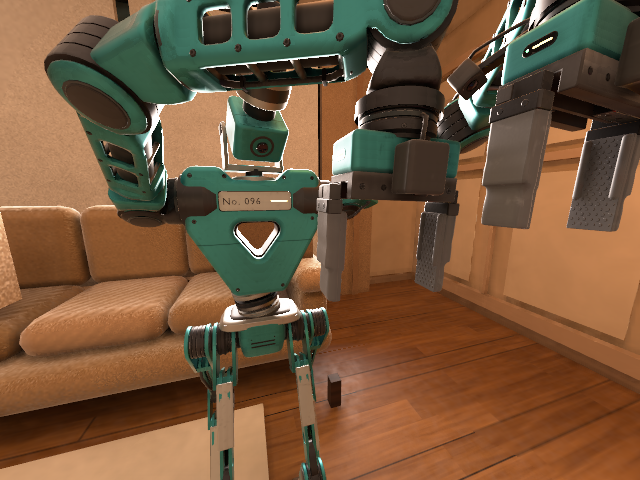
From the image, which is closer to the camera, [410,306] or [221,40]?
[221,40]

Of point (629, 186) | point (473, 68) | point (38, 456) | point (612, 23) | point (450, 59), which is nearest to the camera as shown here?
point (612, 23)

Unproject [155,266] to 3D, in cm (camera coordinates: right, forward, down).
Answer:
(-114.2, 161.8, 18.4)

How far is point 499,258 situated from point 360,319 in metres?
1.386

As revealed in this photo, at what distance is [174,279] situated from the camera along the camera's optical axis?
1609mm

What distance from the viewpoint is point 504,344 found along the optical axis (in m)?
1.809

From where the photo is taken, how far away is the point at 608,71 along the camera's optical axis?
14.1 centimetres

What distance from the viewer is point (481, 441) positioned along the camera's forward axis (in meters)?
1.094

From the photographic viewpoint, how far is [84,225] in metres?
1.471

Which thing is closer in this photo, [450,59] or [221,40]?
[221,40]

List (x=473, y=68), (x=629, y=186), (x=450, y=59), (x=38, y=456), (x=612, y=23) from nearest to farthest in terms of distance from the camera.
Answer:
1. (x=612, y=23)
2. (x=629, y=186)
3. (x=473, y=68)
4. (x=38, y=456)
5. (x=450, y=59)

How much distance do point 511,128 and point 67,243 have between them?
7.074 feet

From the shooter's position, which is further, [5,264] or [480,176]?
[480,176]

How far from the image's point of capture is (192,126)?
2028 millimetres

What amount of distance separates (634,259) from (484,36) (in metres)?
2.161

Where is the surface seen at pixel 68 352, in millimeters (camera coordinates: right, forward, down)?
(-1194, 1107, 534)

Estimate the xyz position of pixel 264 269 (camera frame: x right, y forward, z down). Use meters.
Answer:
(-0.132, 0.553, 0.070)

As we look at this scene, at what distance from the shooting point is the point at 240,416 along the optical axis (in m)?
1.206

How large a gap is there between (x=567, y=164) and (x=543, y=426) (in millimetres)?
1662

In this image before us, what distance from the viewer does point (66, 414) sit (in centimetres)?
123.7

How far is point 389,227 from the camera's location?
306.6cm

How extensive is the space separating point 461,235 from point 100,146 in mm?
2752

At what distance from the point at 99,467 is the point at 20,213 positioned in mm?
1451
